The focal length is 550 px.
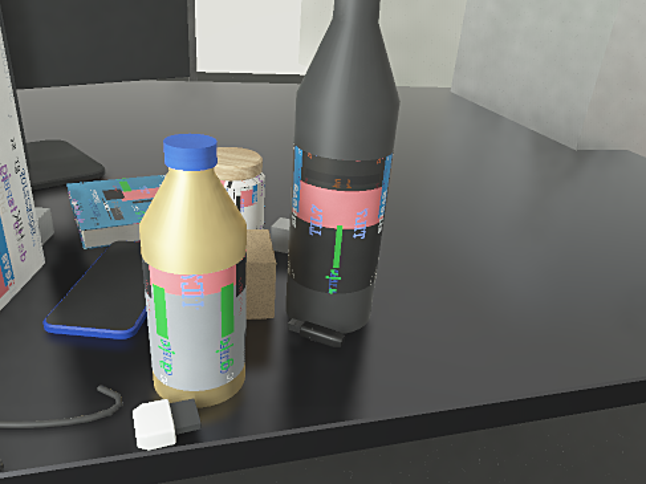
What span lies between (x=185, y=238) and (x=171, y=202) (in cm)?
2.2

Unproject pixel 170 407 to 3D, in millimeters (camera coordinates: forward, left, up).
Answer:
(348, 99, -107)

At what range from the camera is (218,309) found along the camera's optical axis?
13.23 inches

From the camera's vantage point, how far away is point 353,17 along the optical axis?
0.364 m

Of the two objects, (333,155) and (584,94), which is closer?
(333,155)

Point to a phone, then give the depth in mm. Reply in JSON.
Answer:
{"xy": [105, 297], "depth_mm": 460}

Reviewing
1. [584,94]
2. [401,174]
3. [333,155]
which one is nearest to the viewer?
[333,155]

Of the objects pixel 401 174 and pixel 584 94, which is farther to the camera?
pixel 584 94

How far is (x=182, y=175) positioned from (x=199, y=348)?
0.359 ft

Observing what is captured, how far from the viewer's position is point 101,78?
0.755 m

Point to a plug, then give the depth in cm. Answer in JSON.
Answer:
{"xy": [317, 333], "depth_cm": 43.5}

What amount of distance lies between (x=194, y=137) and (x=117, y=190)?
353mm

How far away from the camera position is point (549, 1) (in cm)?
108.0

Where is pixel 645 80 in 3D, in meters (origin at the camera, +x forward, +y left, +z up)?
(1.001, -0.585, 0.293)

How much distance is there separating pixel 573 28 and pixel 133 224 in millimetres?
886

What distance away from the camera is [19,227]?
468 millimetres

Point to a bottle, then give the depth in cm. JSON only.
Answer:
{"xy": [195, 277], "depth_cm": 32.0}

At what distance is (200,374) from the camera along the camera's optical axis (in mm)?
352

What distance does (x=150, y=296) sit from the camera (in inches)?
13.25

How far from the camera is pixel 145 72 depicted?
79.4 centimetres
